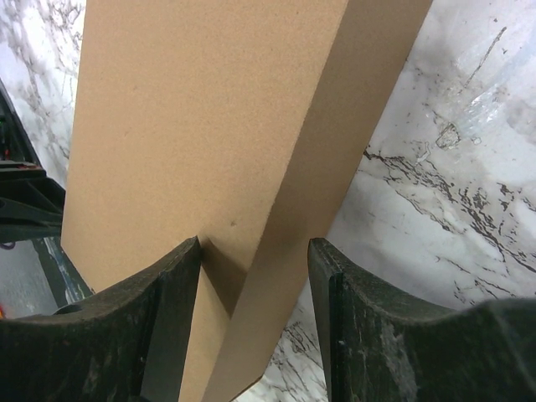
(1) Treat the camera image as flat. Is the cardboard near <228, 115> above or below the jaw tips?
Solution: The cardboard near <228, 115> appears above the jaw tips in the camera image.
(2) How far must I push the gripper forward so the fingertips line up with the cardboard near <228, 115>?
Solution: Looking down the gripper's axis, the fingertips are behind the cardboard near <228, 115> by 3.0cm.
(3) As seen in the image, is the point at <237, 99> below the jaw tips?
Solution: No.
